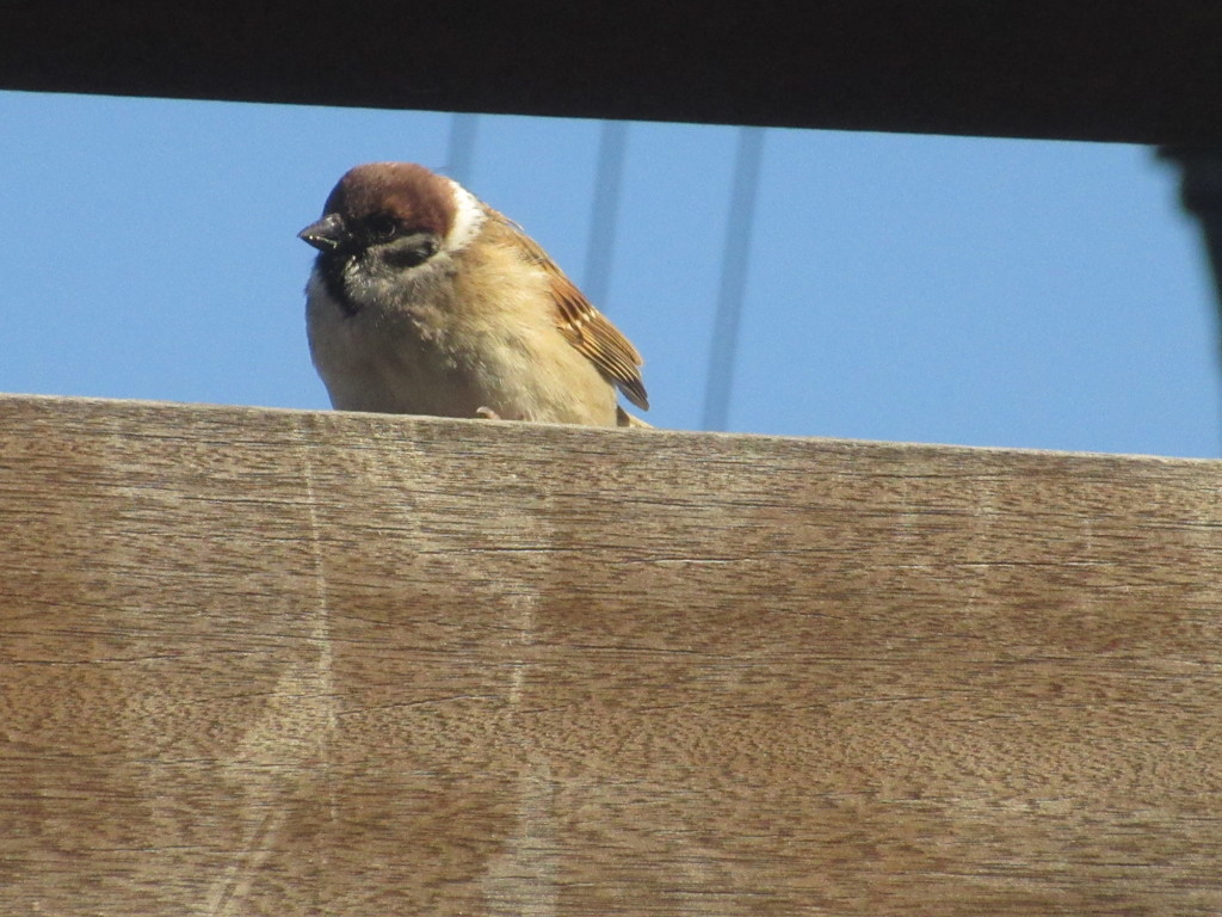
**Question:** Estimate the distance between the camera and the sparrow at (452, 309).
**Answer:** ~59.0 cm

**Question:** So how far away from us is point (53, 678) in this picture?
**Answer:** ~35.5 cm

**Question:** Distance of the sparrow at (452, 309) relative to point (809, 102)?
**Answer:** ~16.3 cm

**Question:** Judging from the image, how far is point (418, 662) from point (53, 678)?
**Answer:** ~5.4 cm

